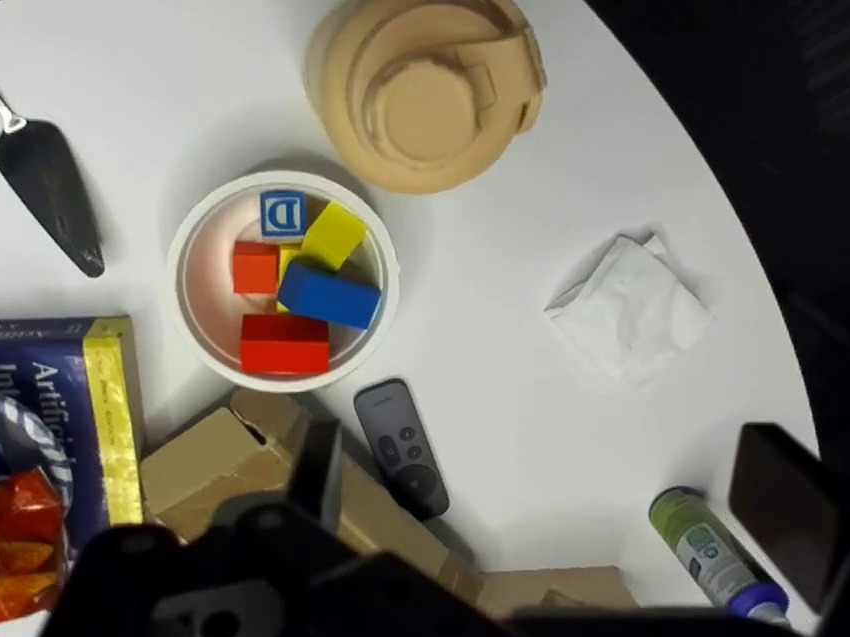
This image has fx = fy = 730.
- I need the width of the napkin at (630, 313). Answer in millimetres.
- 110 millimetres
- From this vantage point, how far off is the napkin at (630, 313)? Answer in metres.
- 0.578 metres
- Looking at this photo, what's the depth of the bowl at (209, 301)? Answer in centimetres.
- 52.1 centimetres
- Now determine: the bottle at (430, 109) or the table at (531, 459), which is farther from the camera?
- The table
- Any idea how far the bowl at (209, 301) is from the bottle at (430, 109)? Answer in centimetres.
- 29.5 centimetres
